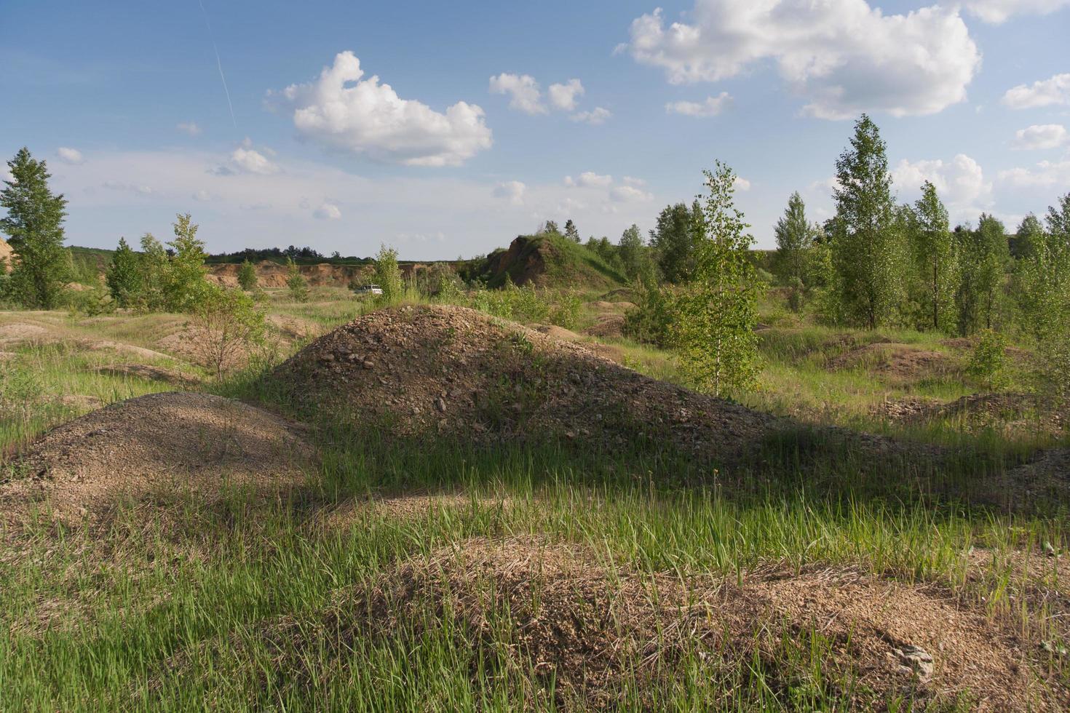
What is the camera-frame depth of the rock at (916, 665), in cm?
250.6
